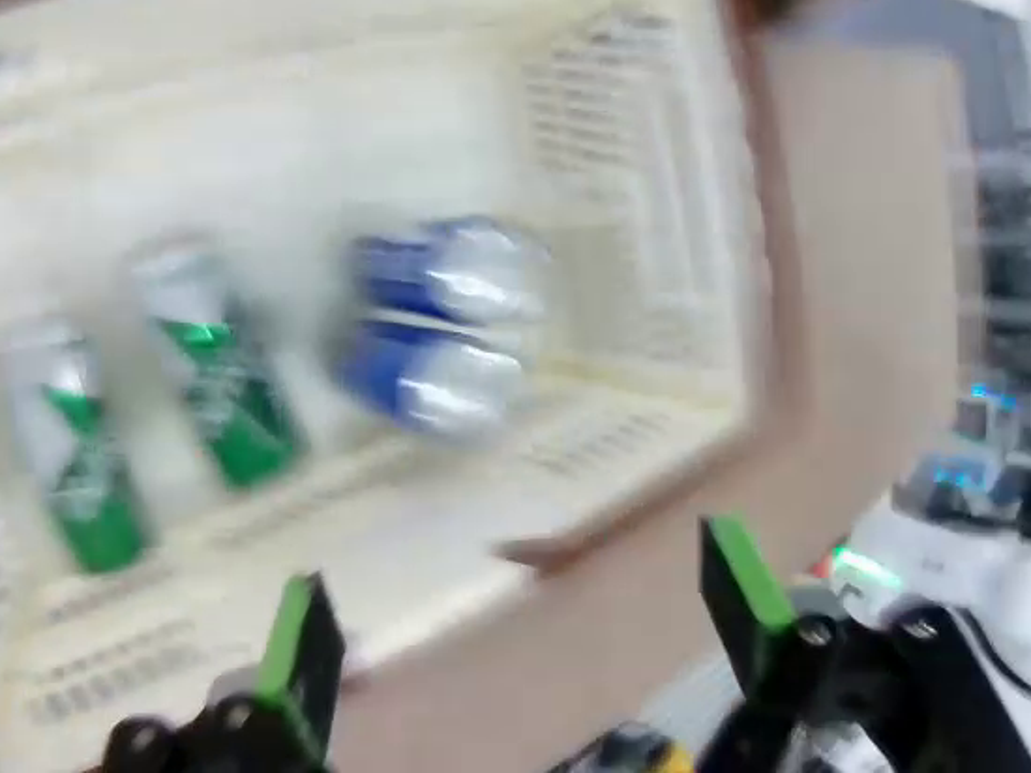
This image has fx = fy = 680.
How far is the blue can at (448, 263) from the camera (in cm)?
30.9
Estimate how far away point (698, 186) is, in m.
0.31
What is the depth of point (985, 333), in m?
2.30
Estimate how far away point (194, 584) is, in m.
0.29
